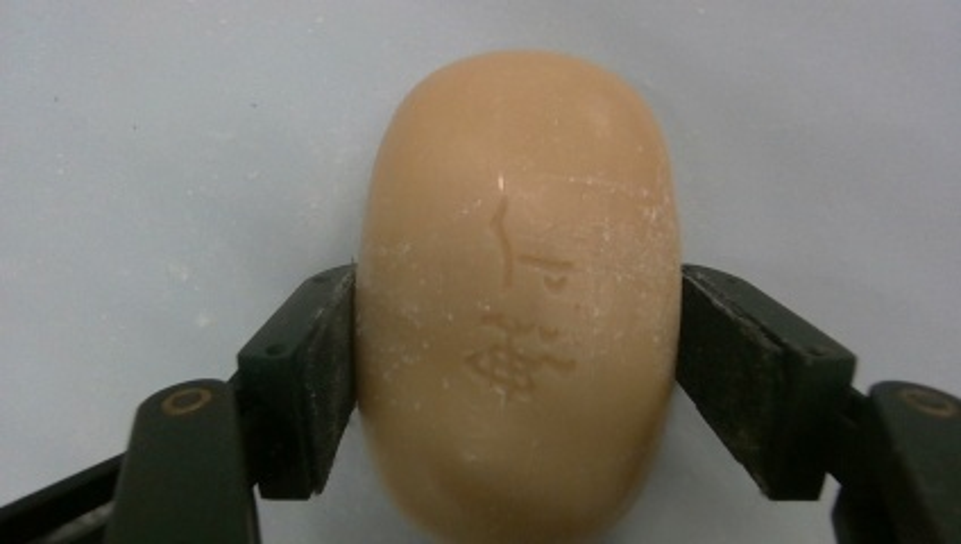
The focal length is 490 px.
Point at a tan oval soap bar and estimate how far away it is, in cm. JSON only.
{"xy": [517, 266], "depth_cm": 7.2}
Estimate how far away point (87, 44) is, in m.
0.105
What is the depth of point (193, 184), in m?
0.105
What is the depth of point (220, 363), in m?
0.105
